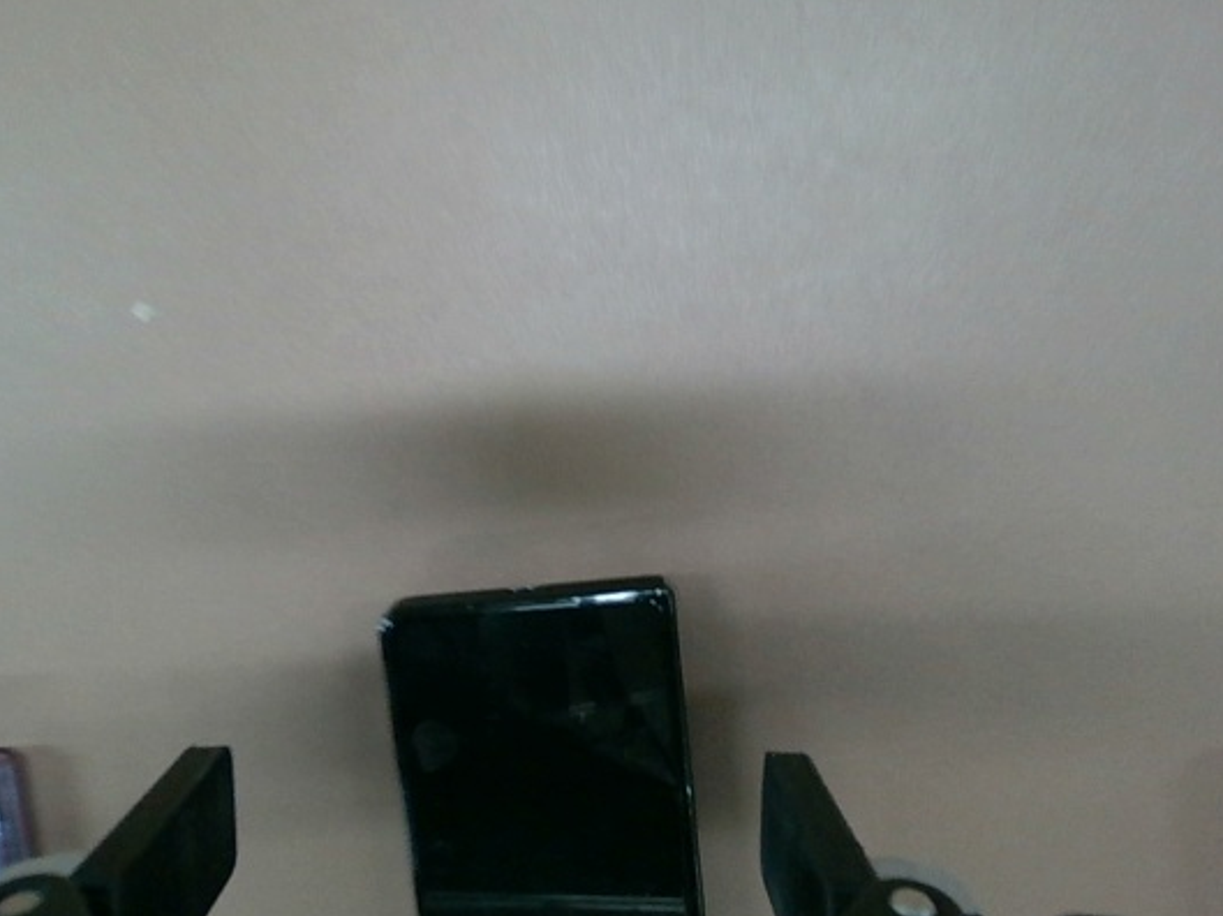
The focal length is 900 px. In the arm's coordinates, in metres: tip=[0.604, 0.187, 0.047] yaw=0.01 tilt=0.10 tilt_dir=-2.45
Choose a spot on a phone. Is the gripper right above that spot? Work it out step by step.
Phone: at (537, 699)
Spot straight below the gripper: (526, 677)
Offset right in the image ≈ 0.003 m
Offset up in the image ≈ -0.005 m
Image right, in the arm's axes = (cos(yaw), sin(yaw)) = (cos(0.01), sin(0.01)) = (1.000, 0.010)
Image up, in the arm's axes = (-sin(yaw), cos(yaw)) = (-0.010, 1.000)
Move = offset right × image right + offset up × image up = 0.003 × (1.000, 0.010) + (-0.005) × (-0.010, 1.000) = (0.003, -0.005) m
Goal = tip + move = (0.604, 0.187) + (0.003, -0.005) = (0.607, 0.182) m
Distance to move = √(0.003² + (-0.005)²) = 0.006 m
Lined up (within 0.02 m)? 0.006 < 0.02, so yes
